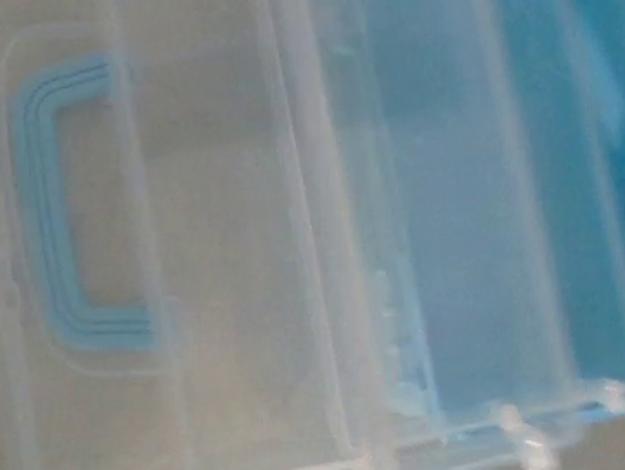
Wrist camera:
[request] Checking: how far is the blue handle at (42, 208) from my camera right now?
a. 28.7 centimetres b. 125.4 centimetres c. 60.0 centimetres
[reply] a.
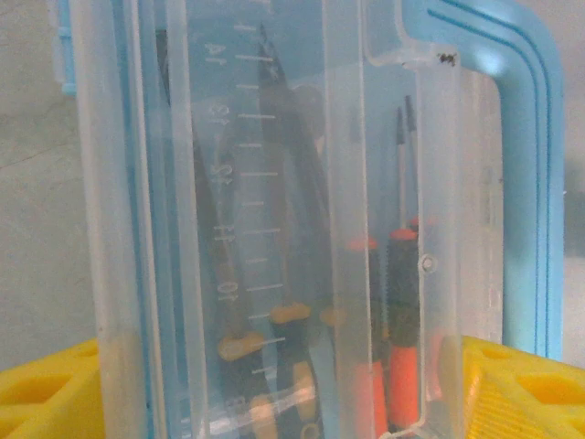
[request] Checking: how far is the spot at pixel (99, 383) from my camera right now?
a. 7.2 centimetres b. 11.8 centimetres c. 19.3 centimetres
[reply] a.
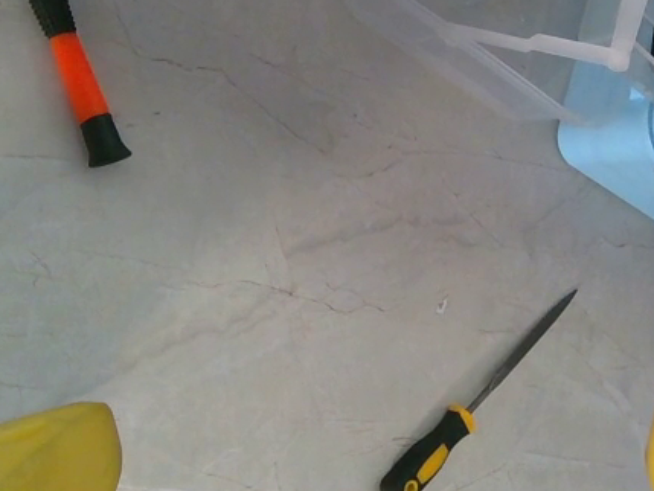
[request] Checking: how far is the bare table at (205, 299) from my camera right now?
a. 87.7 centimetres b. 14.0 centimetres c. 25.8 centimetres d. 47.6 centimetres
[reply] c.
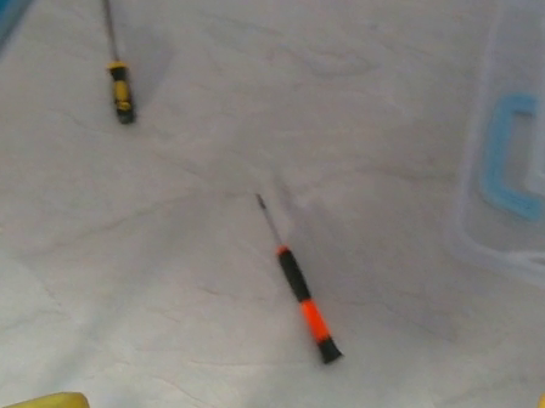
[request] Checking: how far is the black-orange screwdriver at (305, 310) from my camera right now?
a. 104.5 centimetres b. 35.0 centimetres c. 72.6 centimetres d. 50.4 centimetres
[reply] b.
